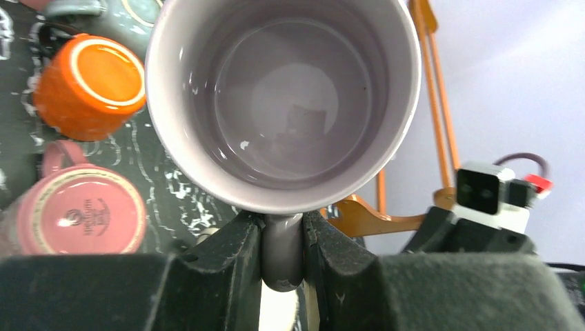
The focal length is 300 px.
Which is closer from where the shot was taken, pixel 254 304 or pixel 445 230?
pixel 254 304

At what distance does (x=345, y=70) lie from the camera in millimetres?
129

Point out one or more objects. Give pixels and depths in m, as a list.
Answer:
- orange glazed mug (90, 85): 0.274 m

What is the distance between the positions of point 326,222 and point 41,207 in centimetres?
20.5

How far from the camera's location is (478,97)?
2.191 feet

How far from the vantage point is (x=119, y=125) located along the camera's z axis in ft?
1.068

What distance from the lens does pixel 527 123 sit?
24.26 inches

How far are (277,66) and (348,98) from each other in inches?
1.35

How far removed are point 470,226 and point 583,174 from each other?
51.0 cm

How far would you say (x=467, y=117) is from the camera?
0.683 meters

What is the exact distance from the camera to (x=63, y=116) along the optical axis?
0.298 metres

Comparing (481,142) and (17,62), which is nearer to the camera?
(17,62)

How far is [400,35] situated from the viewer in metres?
0.099

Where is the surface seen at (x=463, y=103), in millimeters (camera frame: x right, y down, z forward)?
(408, -152, 686)

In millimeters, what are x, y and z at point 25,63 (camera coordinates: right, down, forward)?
(-277, -111, 312)

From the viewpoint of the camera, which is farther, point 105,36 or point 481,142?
point 481,142

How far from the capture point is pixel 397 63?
4.16 inches

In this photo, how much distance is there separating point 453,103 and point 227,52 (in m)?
0.715
